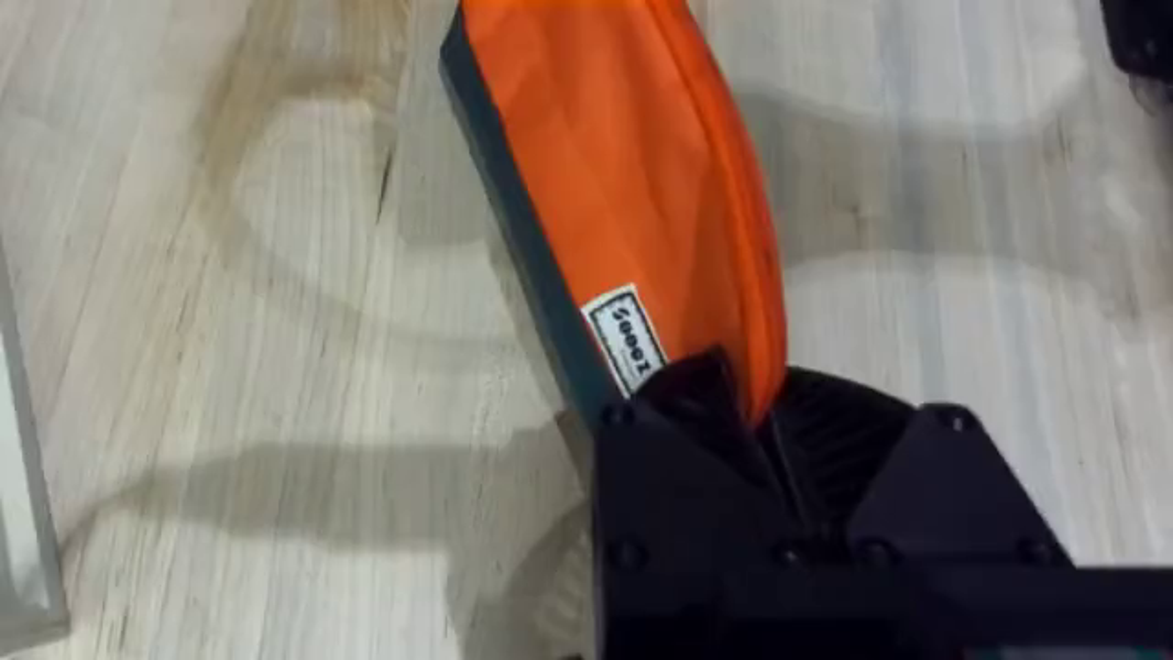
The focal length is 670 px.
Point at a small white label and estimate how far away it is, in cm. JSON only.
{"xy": [624, 340], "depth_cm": 20.7}
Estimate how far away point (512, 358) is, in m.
0.259
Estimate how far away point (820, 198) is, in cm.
31.3
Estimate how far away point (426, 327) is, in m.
0.255
